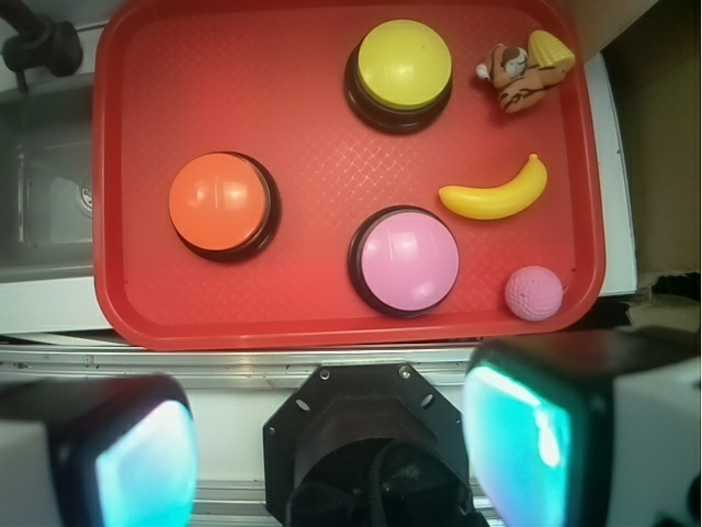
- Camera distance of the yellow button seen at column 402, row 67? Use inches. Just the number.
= 10.2
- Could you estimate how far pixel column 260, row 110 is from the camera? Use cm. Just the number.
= 29.6
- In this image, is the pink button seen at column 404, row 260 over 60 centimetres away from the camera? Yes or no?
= No
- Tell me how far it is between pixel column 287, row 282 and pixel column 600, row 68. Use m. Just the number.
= 0.342
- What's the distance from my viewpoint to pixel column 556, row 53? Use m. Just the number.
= 0.251
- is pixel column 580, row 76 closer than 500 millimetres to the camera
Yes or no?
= Yes
